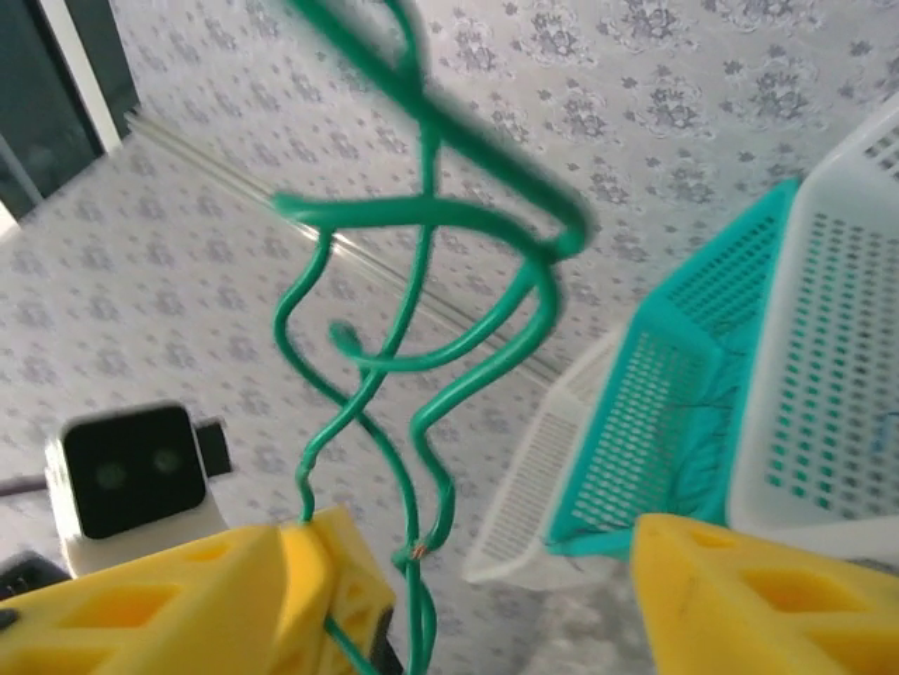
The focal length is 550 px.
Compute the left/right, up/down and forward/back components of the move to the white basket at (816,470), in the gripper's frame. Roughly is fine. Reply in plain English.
Move the gripper 22 centimeters to the right, 14 centimeters down and 19 centimeters forward.

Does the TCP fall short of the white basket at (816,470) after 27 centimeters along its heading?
no

